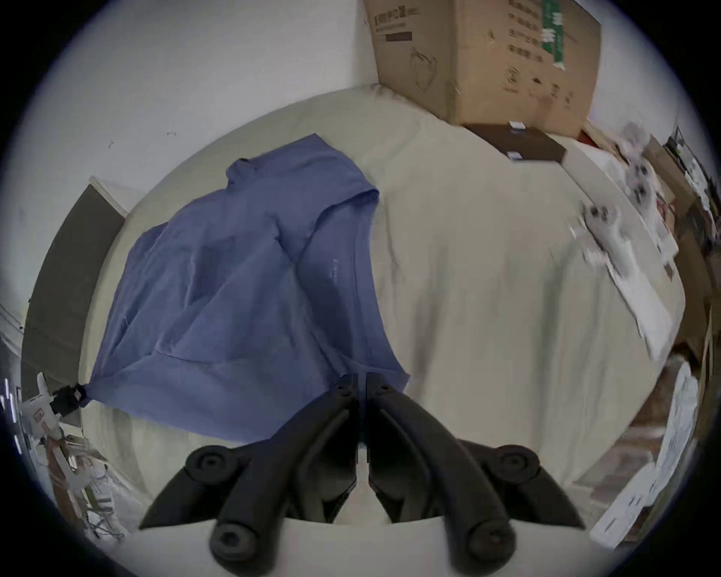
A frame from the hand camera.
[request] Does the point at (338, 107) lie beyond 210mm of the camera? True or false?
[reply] true
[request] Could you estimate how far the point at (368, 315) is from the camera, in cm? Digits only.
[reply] 17.9
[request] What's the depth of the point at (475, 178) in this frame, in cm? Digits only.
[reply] 24.2
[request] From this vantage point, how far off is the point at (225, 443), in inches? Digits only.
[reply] 5.6
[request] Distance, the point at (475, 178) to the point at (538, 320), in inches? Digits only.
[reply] 8.0
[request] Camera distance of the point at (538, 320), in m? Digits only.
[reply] 0.149
